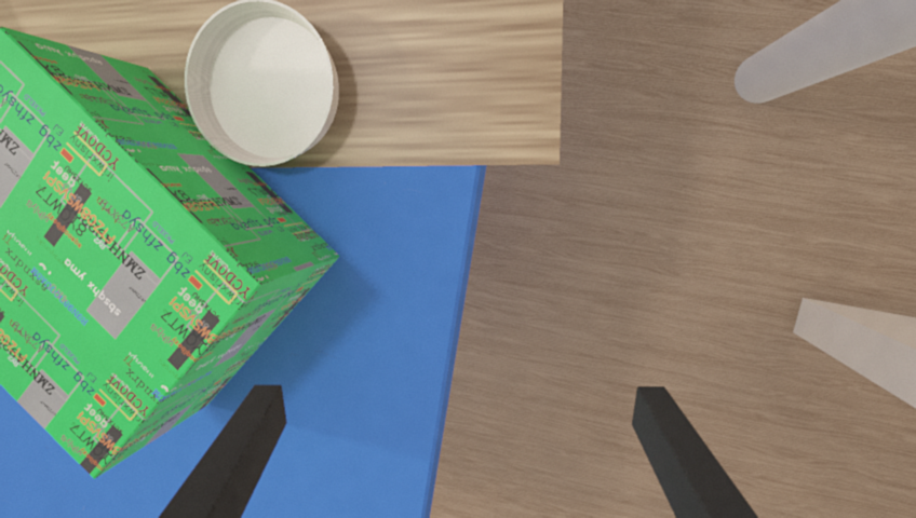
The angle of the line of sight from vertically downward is 13 degrees.
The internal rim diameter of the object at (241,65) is 8 cm.
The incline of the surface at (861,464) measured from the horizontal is 0 degrees.
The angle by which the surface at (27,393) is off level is 0 degrees.
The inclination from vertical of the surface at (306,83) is 90 degrees.
